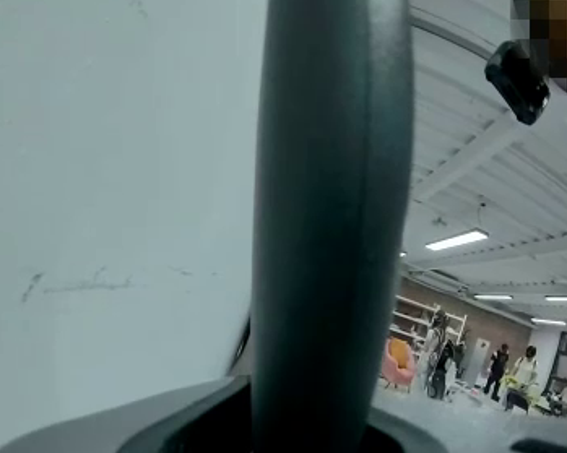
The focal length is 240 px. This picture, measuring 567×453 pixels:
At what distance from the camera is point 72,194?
10.3 cm

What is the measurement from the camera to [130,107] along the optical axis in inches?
4.88

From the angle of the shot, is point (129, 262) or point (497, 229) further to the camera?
point (497, 229)

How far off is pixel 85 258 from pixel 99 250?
1.2cm

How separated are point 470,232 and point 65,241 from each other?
3.428 meters

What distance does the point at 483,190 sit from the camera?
2295 mm

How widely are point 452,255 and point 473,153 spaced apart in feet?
10.259

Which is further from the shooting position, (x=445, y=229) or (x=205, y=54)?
(x=445, y=229)

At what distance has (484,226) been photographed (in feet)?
9.526

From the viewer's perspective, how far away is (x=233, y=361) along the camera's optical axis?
0.947 m

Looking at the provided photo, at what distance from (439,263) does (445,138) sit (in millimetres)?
3630

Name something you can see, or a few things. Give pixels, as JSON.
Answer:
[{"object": "dark nozzle", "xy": [325, 254]}]

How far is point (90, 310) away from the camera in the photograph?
13.1cm

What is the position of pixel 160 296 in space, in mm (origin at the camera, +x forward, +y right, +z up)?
(226, -127, -69)

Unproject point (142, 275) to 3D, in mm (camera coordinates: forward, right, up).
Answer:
(186, -120, -39)

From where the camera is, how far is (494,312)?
469.3cm

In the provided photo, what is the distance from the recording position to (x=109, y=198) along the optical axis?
0.131 m

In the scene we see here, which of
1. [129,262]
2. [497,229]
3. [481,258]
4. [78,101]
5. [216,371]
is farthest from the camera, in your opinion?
[481,258]
